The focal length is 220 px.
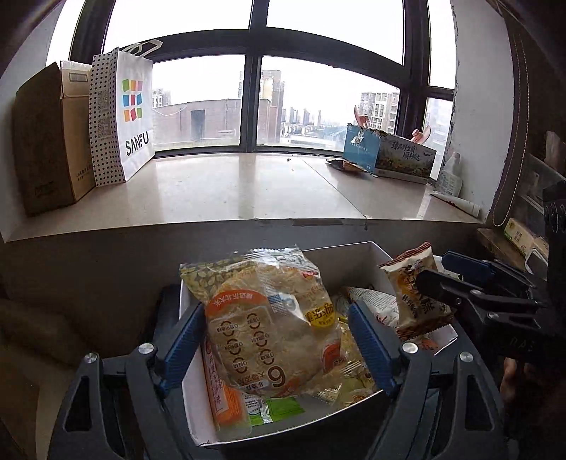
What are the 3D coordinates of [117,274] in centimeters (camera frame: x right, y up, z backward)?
(-31.1, -5.6, -33.2)

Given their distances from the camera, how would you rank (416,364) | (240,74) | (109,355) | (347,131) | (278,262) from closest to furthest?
(416,364), (278,262), (109,355), (240,74), (347,131)

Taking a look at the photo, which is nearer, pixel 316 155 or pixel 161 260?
pixel 161 260

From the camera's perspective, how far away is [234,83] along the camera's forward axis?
25.11 inches

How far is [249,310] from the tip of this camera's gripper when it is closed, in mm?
34

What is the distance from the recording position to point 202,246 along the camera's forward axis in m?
0.341

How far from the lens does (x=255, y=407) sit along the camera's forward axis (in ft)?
0.632

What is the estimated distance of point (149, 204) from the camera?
0.361 metres

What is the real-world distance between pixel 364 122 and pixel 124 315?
39.08 inches

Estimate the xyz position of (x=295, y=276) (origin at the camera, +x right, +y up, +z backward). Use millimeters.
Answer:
(8, -17, -114)

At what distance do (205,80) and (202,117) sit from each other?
0.509ft

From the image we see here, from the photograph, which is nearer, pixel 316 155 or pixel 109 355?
pixel 109 355

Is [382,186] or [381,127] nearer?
[382,186]

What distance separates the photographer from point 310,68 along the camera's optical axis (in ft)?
2.112

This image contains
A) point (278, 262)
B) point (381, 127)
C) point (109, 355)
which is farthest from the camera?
point (381, 127)

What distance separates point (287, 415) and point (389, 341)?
0.196 meters

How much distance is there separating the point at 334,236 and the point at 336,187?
0.586 ft

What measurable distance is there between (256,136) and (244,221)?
1.890 ft

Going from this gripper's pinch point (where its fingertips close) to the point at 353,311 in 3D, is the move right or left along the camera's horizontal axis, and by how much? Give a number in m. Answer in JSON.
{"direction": "right", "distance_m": 0.039}

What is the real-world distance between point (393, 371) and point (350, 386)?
0.168 meters

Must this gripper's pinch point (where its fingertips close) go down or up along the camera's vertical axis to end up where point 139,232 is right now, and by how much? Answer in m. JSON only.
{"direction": "up", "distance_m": 0.056}

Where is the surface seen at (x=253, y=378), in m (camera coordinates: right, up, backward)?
(-0.012, -0.062, -0.087)

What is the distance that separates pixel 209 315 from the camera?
100 millimetres

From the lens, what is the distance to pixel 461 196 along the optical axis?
0.574 meters

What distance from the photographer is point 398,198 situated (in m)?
0.506

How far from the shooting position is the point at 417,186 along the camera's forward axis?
2.167ft

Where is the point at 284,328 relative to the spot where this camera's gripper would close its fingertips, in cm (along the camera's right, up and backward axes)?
(0.3, -0.5, 3.3)
